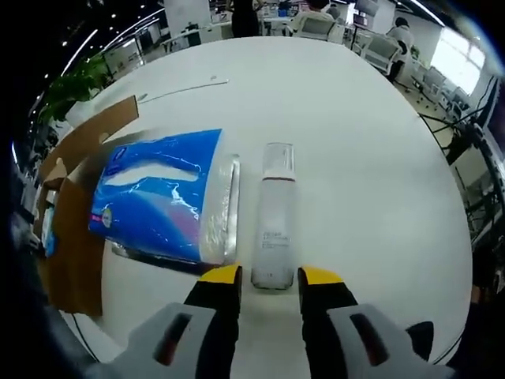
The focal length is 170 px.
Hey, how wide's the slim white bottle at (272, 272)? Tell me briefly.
That'd be about 2.5 cm.
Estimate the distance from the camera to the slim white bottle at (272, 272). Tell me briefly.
It's roughly 10.0 cm from the lens.
